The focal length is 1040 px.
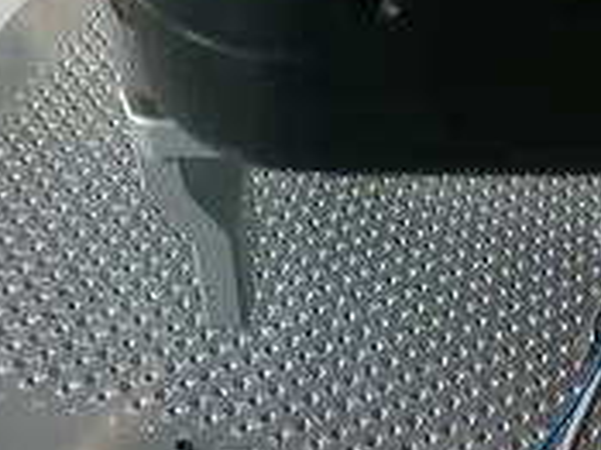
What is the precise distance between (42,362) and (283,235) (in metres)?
0.180

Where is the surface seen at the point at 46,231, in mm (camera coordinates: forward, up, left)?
(672, -5, 161)

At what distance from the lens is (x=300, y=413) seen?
0.578 metres

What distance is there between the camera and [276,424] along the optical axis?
0.572 metres

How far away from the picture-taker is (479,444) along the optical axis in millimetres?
573

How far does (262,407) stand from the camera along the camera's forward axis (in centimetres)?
57.9

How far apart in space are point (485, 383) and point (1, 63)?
0.444 m

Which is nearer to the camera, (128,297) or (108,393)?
(108,393)

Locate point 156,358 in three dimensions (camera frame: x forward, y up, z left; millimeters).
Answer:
(599, -77, 82)

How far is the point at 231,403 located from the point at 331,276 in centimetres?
12.3

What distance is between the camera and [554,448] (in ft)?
1.886

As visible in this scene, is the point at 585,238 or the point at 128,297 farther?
the point at 585,238

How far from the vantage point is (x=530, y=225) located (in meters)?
0.720

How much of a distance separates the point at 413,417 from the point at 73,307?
0.211 meters

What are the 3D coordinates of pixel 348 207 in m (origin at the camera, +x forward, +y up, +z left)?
(0.718, 0.012, -0.033)

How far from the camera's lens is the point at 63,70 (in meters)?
0.809

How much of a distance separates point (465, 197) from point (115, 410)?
0.987 feet

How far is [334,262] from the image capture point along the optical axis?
2.212ft

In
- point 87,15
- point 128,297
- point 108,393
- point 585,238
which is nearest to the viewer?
point 108,393

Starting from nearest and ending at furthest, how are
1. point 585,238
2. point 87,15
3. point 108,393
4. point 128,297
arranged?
point 108,393, point 128,297, point 585,238, point 87,15

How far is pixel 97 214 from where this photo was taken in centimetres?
68.8

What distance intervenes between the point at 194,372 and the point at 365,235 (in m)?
0.165
